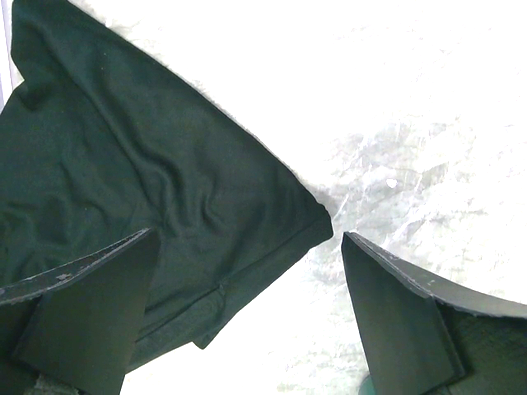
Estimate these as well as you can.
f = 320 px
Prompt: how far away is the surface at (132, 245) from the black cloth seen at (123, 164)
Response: approximately 155 millimeters

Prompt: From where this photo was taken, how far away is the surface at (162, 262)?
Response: approximately 258 millimeters

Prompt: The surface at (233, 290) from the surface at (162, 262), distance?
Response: approximately 61 millimeters

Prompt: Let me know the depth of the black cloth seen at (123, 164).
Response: approximately 255 millimeters

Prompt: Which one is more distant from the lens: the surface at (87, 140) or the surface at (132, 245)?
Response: the surface at (87, 140)

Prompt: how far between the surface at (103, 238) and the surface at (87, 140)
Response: approximately 81 millimeters

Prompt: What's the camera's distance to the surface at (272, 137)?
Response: approximately 255 millimeters

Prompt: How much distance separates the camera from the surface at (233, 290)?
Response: approximately 256 millimeters

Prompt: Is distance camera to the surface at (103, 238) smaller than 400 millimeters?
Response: yes

